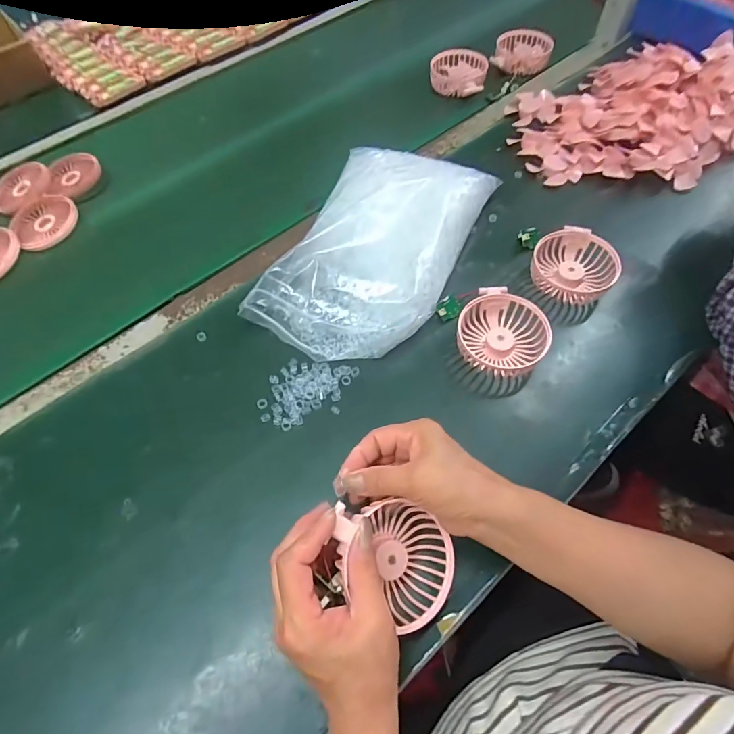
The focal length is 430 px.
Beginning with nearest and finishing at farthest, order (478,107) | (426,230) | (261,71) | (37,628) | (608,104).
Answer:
1. (37,628)
2. (426,230)
3. (608,104)
4. (478,107)
5. (261,71)

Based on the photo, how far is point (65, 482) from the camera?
391 millimetres

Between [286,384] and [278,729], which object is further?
[286,384]

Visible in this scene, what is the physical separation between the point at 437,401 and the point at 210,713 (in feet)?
1.02

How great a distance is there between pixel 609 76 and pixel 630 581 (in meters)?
0.73

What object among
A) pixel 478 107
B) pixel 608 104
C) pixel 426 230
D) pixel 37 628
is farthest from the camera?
pixel 478 107

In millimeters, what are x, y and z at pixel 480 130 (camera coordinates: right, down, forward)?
(168, -351, 644)

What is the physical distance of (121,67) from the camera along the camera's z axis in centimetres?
78.4

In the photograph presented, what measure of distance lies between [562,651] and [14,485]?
0.51 meters

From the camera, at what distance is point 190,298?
505mm

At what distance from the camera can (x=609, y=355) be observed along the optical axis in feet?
1.51

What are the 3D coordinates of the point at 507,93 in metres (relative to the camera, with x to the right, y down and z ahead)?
(0.226, -0.439, 0.698)

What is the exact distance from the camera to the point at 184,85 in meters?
0.77

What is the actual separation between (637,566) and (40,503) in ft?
1.56

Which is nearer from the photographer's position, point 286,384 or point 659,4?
point 286,384

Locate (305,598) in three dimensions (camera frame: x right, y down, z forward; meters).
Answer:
(-0.037, 0.139, 0.262)

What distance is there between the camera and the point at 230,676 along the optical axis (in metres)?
0.32

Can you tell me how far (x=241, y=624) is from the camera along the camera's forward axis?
0.34m

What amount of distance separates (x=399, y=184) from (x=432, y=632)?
431 millimetres

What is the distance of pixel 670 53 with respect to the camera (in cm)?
66.1

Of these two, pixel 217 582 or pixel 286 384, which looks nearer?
pixel 217 582

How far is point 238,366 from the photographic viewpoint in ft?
1.48

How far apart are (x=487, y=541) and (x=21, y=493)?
0.40 meters
